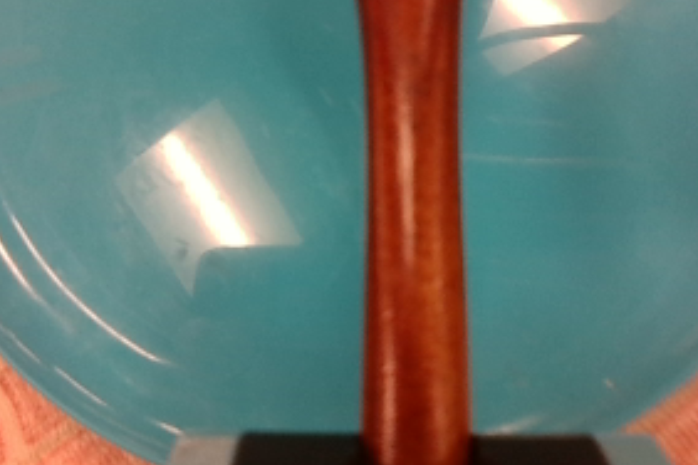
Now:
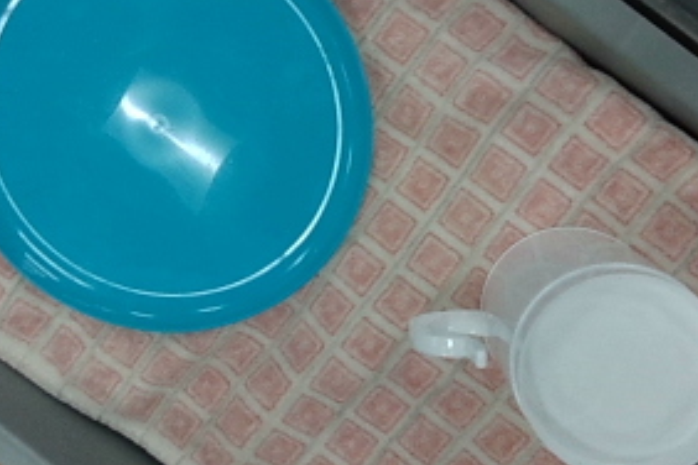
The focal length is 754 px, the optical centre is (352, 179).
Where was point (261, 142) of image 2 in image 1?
[550, 104]
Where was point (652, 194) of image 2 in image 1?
out of view
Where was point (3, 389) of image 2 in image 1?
out of view
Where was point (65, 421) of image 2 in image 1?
out of view
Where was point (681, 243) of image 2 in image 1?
out of view
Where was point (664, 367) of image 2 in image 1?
out of view
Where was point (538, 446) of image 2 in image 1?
out of view
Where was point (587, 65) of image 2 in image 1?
out of view
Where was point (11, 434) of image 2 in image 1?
out of view
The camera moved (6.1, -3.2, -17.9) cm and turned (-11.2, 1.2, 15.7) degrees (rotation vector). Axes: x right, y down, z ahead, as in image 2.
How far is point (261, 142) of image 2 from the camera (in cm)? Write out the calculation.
Match in image 1: (550, 104)
Lens distortion: small
Corrected for the turn = (550, 104) rotated by (11.2, -1.2, -15.7) degrees = (493, -99)
Disparity in y = -99 - 142 = -241 px
Pixels from centre = -99 - 179 = -278 px
Depth = (focal length * move down - pixels from centre * move ahead) / disparity = (754 * (-3.2) - (-278) * (-17.9)) / (-241) = (-2412.8 - 4976.2) / (-241) = -7389 / (-241) = 30.7 cm
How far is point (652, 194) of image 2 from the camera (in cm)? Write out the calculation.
Match in image 1: out of view, so can't triangulate
Estimated depth ~ 29.7 cm
